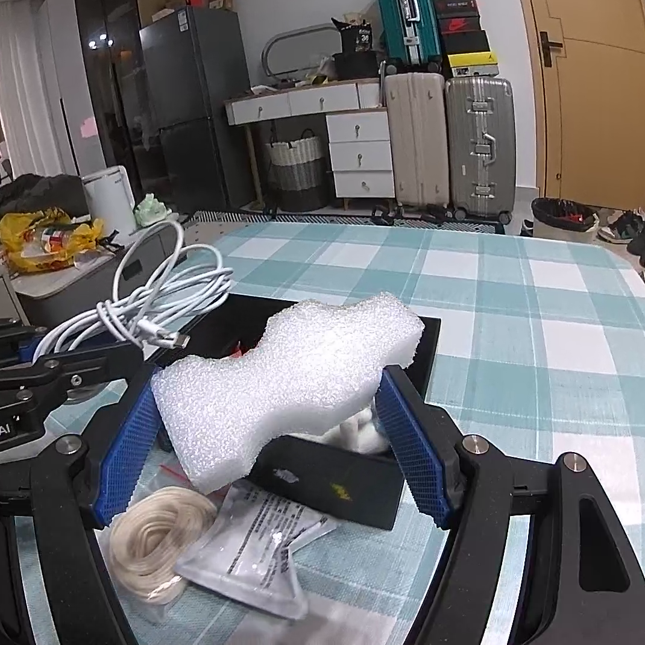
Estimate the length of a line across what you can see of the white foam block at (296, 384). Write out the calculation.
Real size ≈ 4.0 cm
Endpoints: (267, 323), (321, 435)
Size in pixels = √((321 − 267)² + (435 − 323)²) = 124 px
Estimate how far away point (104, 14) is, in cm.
217.8
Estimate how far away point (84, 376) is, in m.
0.147
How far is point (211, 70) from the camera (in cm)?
207.4
